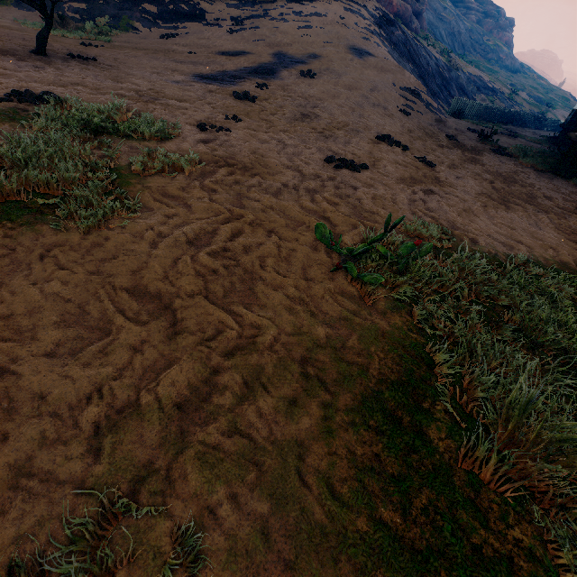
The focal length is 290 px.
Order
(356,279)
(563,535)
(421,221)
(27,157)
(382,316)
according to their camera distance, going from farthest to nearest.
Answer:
(421,221)
(27,157)
(356,279)
(382,316)
(563,535)

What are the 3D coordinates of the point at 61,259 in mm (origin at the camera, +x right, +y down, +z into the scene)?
(-1432, -185, 1822)

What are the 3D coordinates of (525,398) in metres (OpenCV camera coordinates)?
(1.01, 0.47, 1.24)

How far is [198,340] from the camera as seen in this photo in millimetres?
1555

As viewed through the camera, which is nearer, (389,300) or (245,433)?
(245,433)

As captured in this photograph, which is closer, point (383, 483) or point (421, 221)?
point (383, 483)

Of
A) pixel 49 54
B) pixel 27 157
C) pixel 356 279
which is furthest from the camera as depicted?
pixel 49 54

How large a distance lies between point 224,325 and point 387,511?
3.74 feet

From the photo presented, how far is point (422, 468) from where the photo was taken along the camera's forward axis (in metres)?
1.27

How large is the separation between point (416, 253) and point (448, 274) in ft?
1.24

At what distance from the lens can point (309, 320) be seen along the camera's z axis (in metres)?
1.83

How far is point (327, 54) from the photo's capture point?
39.0 ft

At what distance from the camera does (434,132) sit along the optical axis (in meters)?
9.95

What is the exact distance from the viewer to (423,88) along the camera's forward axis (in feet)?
42.2

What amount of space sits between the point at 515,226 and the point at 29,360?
558 centimetres

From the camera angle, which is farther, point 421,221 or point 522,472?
point 421,221

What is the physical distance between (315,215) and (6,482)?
2.85 m

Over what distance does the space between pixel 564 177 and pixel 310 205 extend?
9981 millimetres

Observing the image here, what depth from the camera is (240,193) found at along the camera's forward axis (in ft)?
10.4

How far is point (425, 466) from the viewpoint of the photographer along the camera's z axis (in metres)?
1.28

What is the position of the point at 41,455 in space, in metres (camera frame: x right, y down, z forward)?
(-0.90, 0.61, 1.05)

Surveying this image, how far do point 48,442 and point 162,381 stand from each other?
43 cm

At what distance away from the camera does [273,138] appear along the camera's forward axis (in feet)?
17.1
